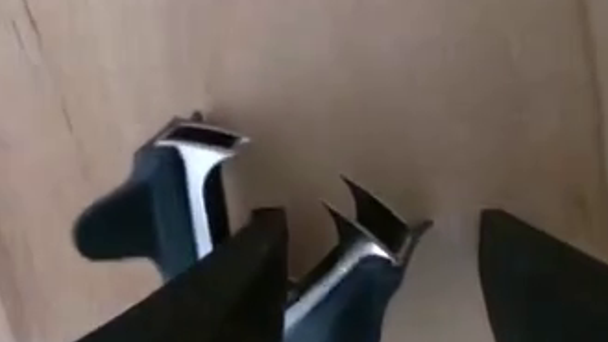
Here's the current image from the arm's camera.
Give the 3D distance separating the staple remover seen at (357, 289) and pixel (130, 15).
About 2.8 inches apart.
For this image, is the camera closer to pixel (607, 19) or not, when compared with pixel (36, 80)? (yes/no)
Yes.
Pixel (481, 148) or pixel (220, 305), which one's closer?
Looks like pixel (220, 305).
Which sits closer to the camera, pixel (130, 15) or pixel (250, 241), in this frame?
Pixel (250, 241) is nearer.
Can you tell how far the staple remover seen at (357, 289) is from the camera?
Maybe 4.1 inches.
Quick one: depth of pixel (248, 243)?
3.5 inches from the camera.
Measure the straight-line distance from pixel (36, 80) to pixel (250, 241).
It's about 2.8 inches.
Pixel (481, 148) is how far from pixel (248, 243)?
I get 1.8 inches.
